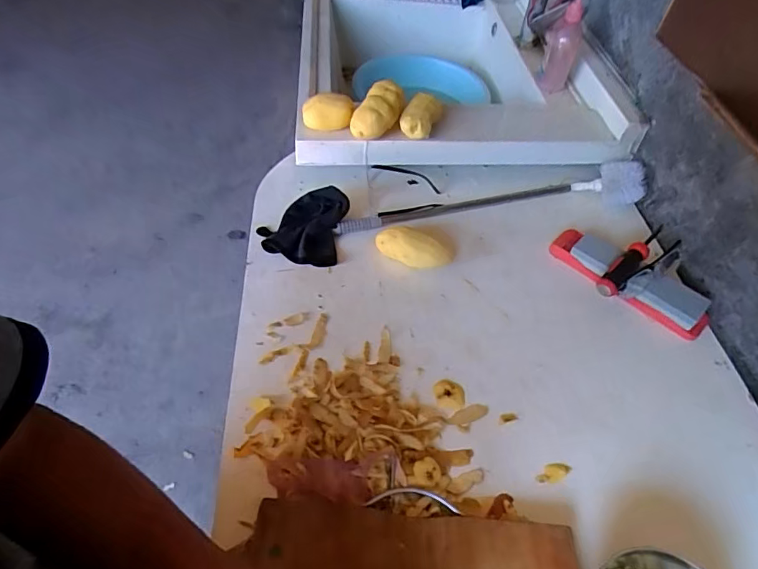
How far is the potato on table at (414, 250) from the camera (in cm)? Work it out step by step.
Edge pixels: (380, 231), (448, 263)
Actual span ≈ 12.1 cm
Apparent span = √((448 - 380)² + (263 - 231)²) = 75 px
Focal length ≈ 470 px
Distance from the camera = focal length · actual span / apparent span = 470 · 12.1 / 75 = 75.8 cm
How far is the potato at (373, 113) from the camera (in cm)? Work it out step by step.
Edge pixels: (396, 84), (357, 138)
Actual span ≈ 11.6 cm
Apparent span = √((396 - 357)² + (138 - 84)²) = 67 px
Distance from the camera = focal length · actual span / apparent span = 470 · 11.6 / 67 = 81.4 cm
